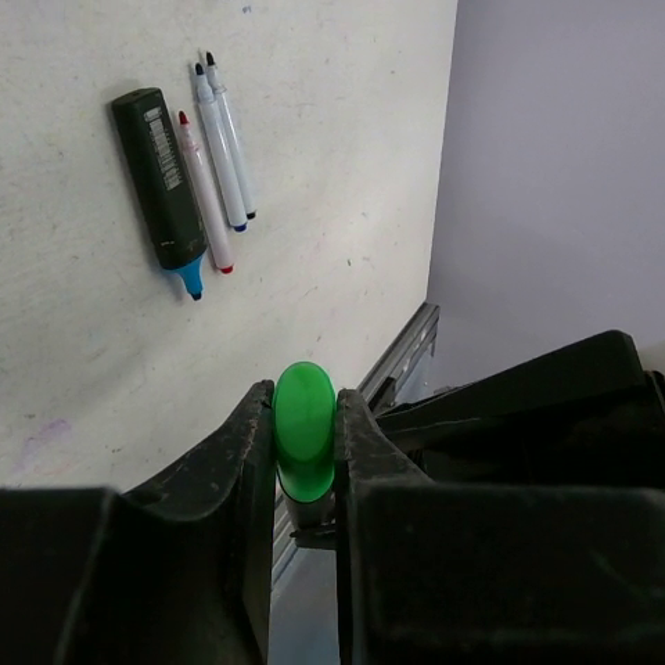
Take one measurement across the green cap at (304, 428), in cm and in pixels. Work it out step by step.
Actual size ≈ 3.5 cm
Edge pixels: (304, 362), (304, 502)
Size in the image = 502 − 362 = 140 px
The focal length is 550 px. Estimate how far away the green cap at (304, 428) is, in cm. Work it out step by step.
Distance = focal length × actual size / size in the image = 550 × 3.5 / 140 = 13.8 cm
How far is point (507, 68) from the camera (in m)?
0.626
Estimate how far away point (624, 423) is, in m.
0.185
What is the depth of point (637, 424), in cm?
18.2
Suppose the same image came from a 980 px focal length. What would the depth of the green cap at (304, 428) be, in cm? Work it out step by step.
Distance = focal length × actual size / size in the image = 980 × 3.5 / 140 = 24.5 cm
